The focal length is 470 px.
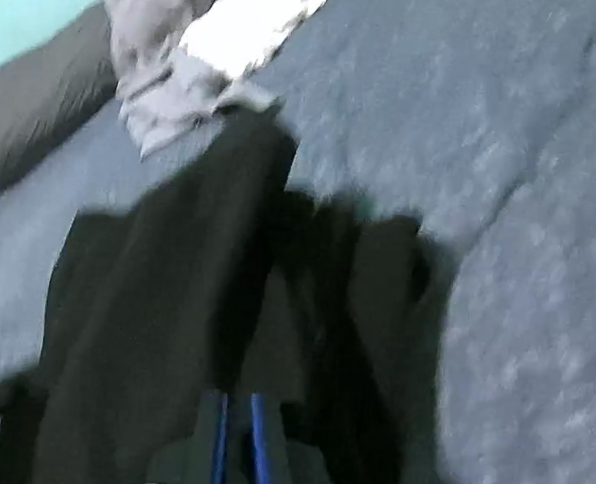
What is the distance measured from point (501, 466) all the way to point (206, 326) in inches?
4.54

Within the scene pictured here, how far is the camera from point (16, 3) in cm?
99.6

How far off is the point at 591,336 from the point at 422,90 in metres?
0.226

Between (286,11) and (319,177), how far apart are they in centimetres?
38.7

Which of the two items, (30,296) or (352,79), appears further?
(30,296)

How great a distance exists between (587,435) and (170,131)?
51.6 cm

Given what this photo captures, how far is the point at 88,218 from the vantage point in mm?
256

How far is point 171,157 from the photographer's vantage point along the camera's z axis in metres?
0.491

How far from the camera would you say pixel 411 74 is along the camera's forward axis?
34.9cm

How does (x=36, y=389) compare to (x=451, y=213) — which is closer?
(x=36, y=389)

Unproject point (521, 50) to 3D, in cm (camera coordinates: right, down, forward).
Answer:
(16.4, -14.0, 29.9)

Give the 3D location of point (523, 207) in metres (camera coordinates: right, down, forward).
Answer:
(0.108, -0.018, 0.209)

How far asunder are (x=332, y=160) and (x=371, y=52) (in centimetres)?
16.0

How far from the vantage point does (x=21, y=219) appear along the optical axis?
74.4 centimetres

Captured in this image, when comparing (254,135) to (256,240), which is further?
(254,135)

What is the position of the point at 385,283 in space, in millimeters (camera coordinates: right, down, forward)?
(36, 17, 194)

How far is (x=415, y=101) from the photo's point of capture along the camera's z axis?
1.051 feet

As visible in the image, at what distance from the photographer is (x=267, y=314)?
17.0cm

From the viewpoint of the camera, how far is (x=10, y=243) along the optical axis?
0.684 metres

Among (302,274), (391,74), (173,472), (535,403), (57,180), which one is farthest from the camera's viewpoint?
(57,180)

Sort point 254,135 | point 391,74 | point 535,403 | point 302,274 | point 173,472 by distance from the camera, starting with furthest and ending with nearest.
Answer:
point 391,74 → point 254,135 → point 302,274 → point 535,403 → point 173,472

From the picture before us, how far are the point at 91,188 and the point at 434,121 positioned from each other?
0.469 m

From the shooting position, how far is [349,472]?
0.137 m
